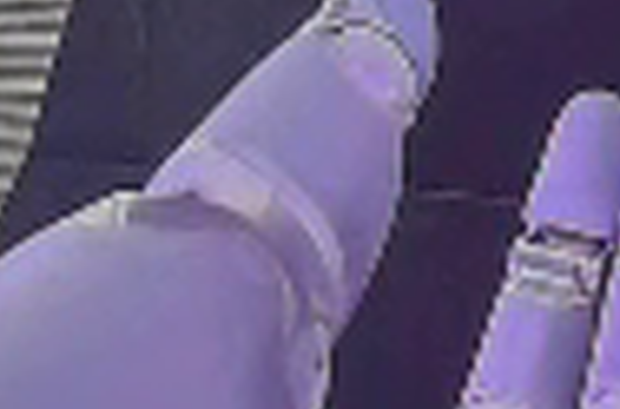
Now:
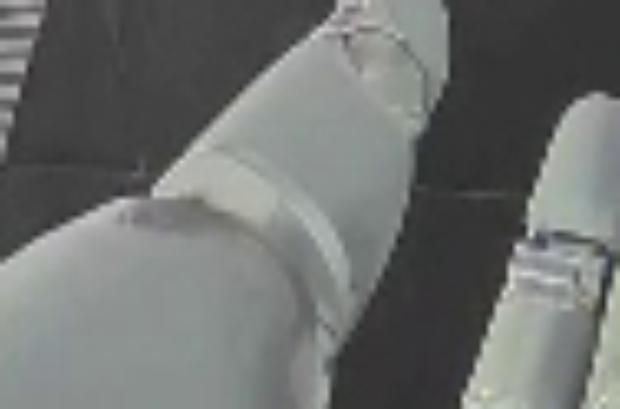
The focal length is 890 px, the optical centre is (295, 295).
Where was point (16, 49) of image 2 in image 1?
[42, 44]
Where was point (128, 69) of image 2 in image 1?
[154, 65]
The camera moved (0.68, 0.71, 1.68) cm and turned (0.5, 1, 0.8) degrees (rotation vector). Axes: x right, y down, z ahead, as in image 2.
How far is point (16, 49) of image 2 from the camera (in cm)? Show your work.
Same point in image 1: (42, 44)
Lens distortion: too large to triangulate
Estimated depth: about 130.0 cm
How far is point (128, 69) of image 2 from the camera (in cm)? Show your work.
Same point in image 1: (154, 65)
Lens distortion: too large to triangulate
Estimated depth: about 114.1 cm
